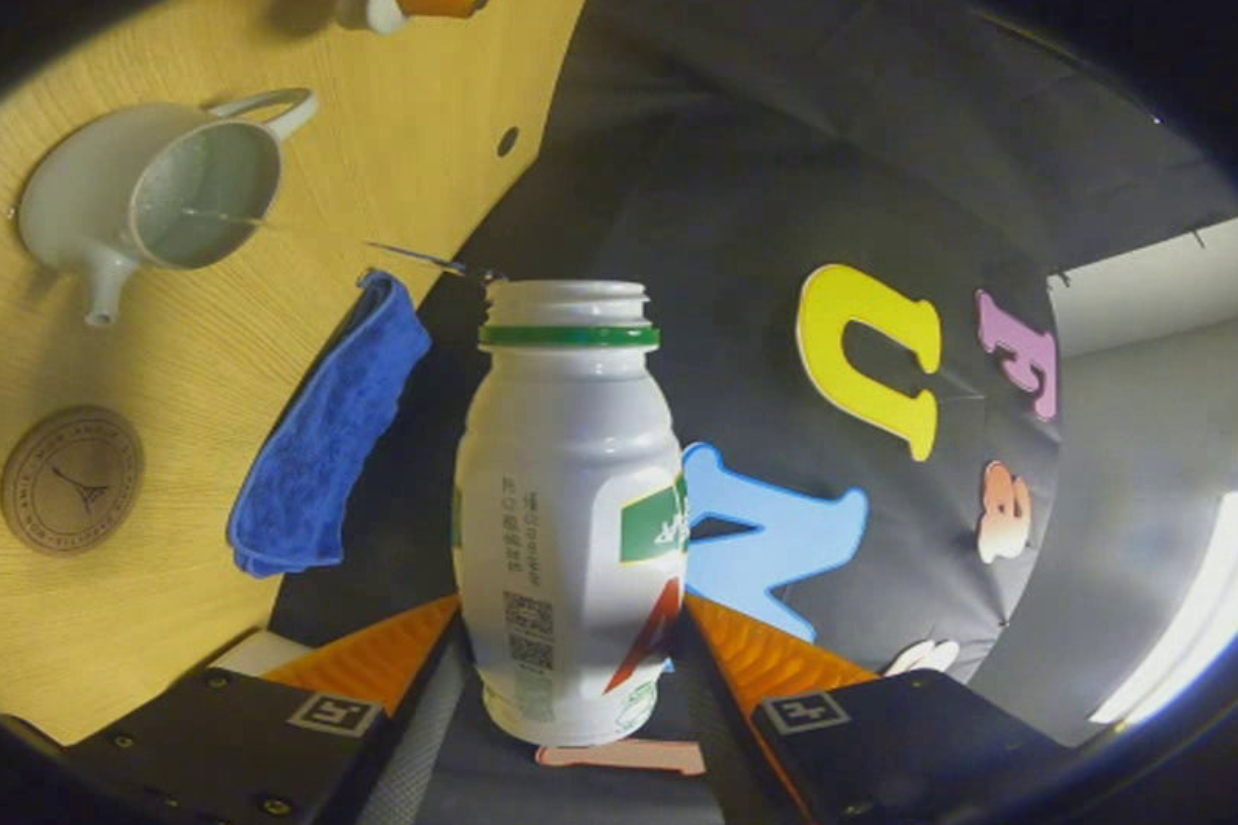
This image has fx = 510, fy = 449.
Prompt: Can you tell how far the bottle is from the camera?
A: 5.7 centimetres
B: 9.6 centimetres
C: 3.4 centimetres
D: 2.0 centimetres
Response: B

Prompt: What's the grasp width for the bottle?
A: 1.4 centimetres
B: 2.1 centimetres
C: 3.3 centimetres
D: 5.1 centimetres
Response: D

